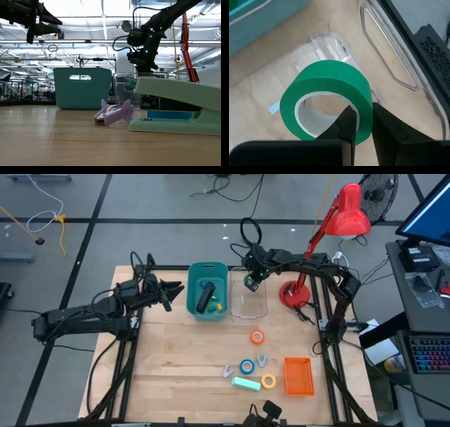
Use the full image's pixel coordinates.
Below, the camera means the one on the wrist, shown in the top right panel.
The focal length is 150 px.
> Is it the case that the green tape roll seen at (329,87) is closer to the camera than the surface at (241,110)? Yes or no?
yes
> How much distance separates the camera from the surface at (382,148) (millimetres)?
74 millimetres
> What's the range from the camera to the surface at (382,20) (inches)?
8.2 inches
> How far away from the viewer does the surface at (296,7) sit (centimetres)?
18.8 centimetres
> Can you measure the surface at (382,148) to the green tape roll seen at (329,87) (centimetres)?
4.3 centimetres
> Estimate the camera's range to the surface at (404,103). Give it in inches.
8.2 inches
